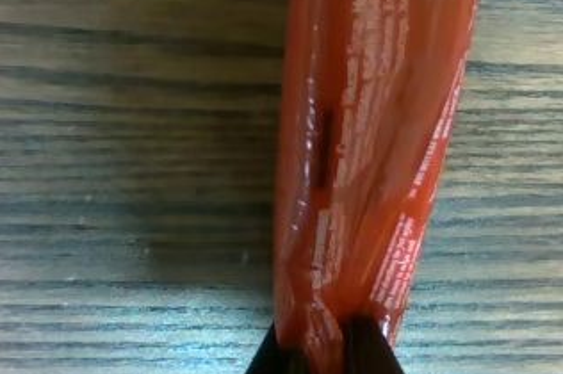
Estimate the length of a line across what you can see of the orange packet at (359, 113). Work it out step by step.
Real span ≈ 2.4 cm
Edge pixels: (282, 107), (449, 122)
Span in the image = √((449 - 282)² + (122 - 107)²) = 168 px
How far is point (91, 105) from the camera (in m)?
0.084
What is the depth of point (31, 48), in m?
0.081
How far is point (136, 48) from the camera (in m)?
0.082
